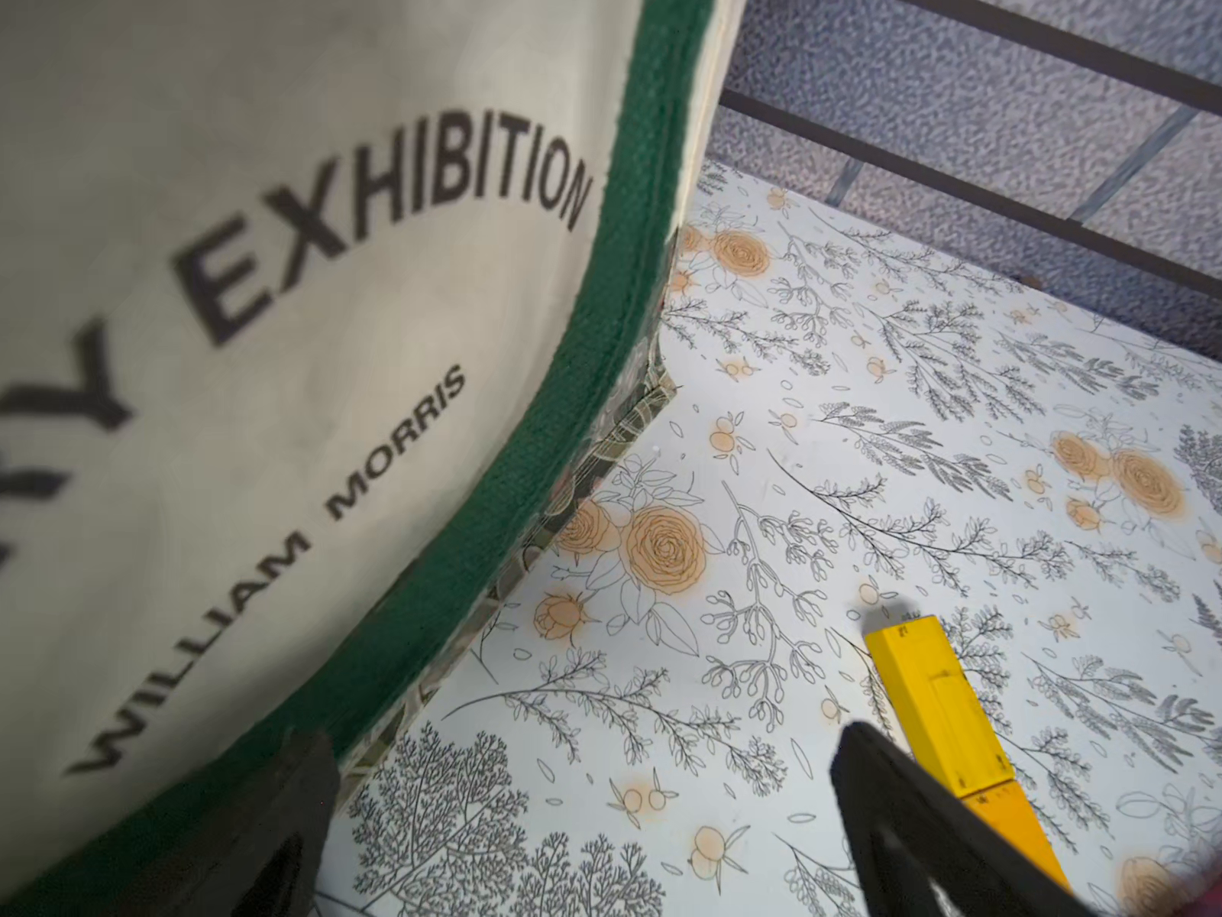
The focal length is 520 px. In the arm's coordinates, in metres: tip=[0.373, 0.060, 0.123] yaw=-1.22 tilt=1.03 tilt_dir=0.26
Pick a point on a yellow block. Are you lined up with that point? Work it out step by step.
Yellow block: at (939, 698)
Where the gripper would land if lowered vertically: (536, 771)
Gap right in the picture ≈ 0.159 m
Gap up in the picture ≈ 0.024 m
Picture right, in the arm's axes = (cos(yaw), sin(yaw)) = (cos(-1.22), sin(-1.22)) = (0.344, -0.939)
Picture up, in the arm's axes = (-sin(yaw), cos(yaw)) = (0.939, 0.344)
Move = gap right × picture right + gap up × picture up = 0.159 × (0.344, -0.939) + 0.024 × (0.939, 0.344) = (0.077, -0.141) m
Target = tip + move = (0.373, 0.060) + (0.077, -0.141) = (0.450, -0.081) m
Distance to move = √(0.077² + (-0.141)²) = 0.161 m
Lined up (within 0.02 m)? 0.161 ≥ 0.02, so no
